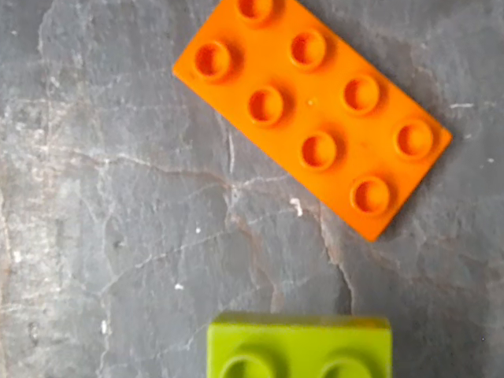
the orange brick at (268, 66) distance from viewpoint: 5.0 in
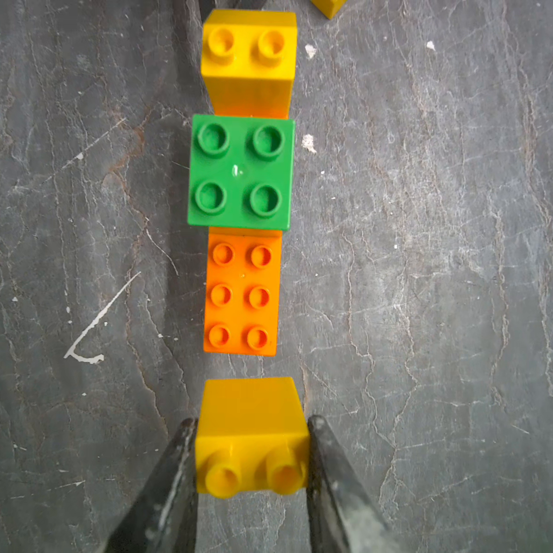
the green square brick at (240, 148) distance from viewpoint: 4.2 in
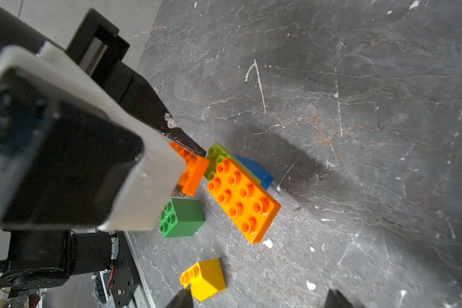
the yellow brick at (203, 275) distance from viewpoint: 8.7 in
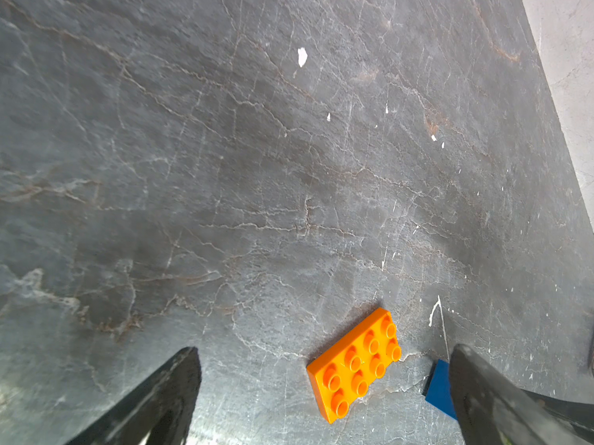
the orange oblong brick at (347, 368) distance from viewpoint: 6.1 in
